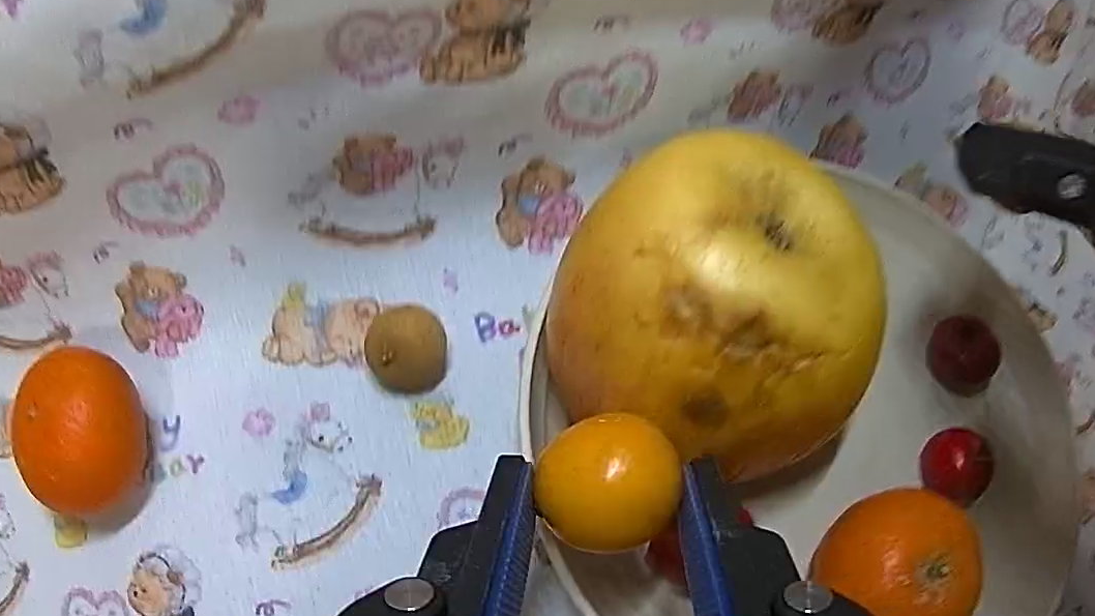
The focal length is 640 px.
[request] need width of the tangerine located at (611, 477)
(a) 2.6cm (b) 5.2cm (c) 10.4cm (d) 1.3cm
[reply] a
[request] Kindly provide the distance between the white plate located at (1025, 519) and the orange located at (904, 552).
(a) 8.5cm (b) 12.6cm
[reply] a
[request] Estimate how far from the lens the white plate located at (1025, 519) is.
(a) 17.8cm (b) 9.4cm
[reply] a
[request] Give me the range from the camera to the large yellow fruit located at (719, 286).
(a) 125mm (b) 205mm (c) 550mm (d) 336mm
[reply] a
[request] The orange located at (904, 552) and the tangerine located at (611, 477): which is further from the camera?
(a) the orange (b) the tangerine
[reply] a
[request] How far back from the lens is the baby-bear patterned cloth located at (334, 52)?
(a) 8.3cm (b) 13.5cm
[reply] b
